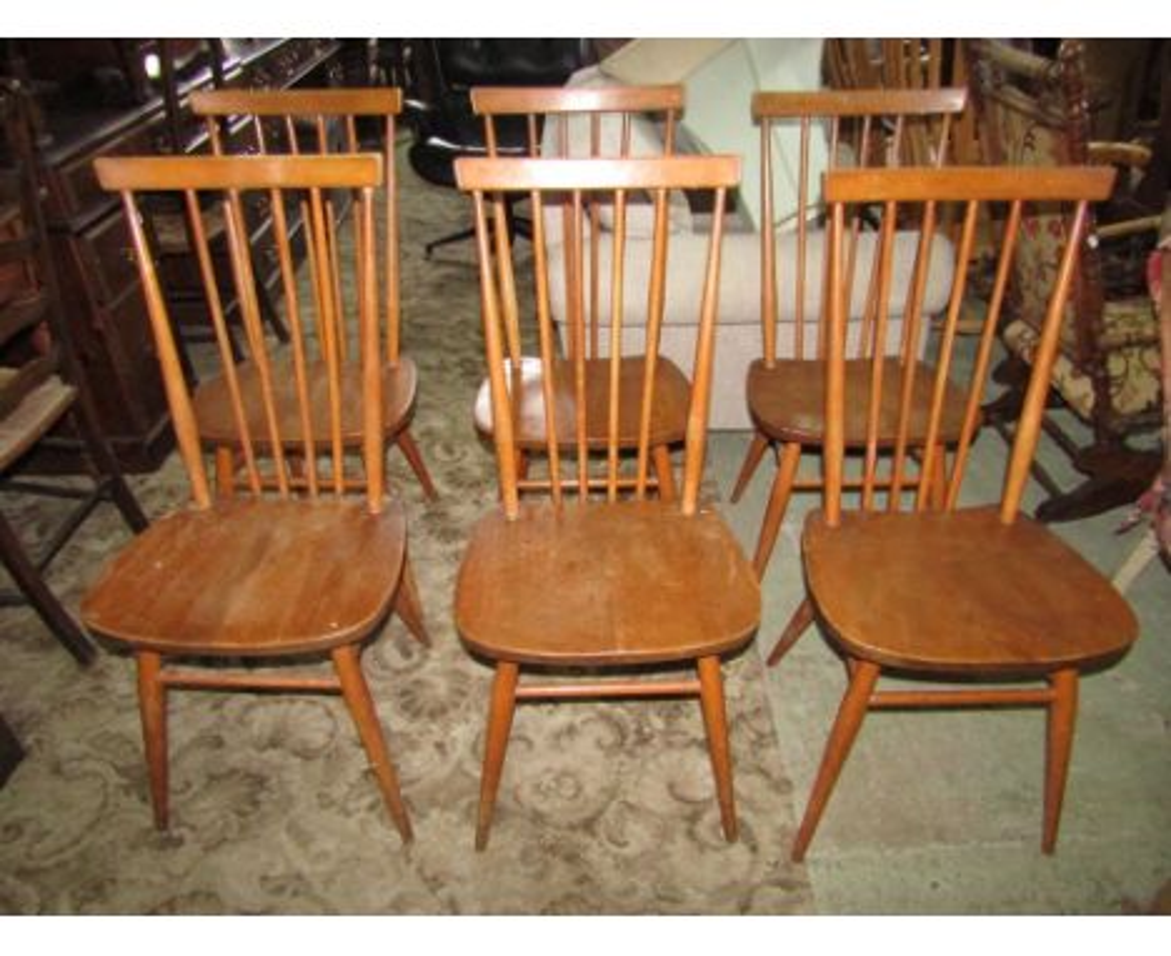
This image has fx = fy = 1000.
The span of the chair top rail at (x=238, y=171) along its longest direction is 0.39 m.
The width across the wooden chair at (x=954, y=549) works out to 0.41 m.
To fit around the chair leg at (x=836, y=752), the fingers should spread 0.03 m.
